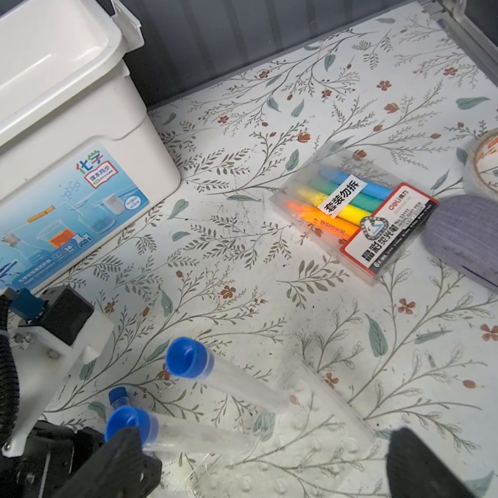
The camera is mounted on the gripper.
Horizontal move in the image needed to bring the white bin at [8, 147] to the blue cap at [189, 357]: right.
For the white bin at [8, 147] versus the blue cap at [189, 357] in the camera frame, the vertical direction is up.
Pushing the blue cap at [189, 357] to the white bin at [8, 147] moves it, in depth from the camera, farther
